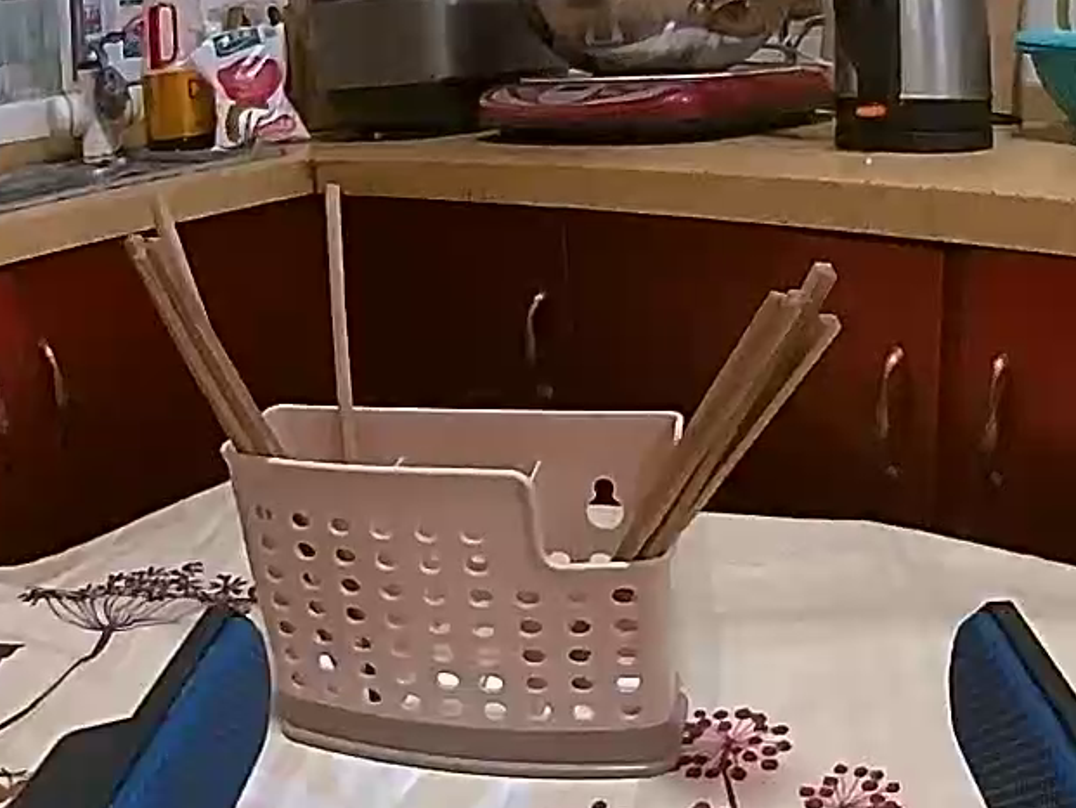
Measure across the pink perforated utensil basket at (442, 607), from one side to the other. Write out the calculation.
True span ≈ 15.7 cm
Edge pixels: (451, 766), (458, 411)
Apparent span = √((458 - 451)² + (766 - 411)²) = 355 px
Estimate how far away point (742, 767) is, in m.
0.434
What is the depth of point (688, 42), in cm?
108.6
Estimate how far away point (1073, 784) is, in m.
0.084
